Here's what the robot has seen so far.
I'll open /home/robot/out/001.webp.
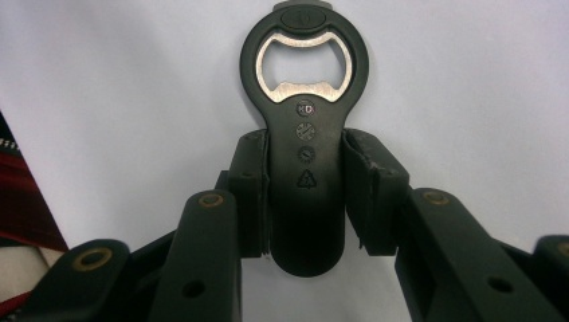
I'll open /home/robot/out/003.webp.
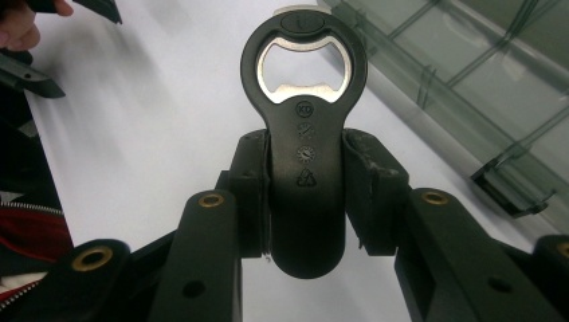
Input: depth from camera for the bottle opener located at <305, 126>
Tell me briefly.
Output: Somewhere near 3.5 inches.
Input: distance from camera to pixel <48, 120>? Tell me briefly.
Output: It's 11.2 inches away.
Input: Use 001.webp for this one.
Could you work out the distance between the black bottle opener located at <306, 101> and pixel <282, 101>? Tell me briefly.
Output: Straight line: 0.3 inches.
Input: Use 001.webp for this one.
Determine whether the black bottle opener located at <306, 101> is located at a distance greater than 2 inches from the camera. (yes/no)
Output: yes
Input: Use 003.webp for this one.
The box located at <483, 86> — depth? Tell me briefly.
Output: That's 6.4 inches.
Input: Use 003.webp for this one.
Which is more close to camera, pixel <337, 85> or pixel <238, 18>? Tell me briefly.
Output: Pixel <337, 85>.
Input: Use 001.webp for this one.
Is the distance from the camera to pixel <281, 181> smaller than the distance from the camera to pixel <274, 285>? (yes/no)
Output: yes
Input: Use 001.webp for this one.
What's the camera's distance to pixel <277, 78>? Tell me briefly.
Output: 3.8 inches or so.
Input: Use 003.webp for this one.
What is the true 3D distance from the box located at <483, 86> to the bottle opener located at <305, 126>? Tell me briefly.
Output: Straight line: 5.2 inches.
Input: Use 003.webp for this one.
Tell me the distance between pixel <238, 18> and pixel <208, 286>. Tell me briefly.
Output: Around 9.3 inches.
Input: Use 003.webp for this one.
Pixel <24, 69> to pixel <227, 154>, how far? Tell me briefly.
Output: They're about 5.3 inches apart.
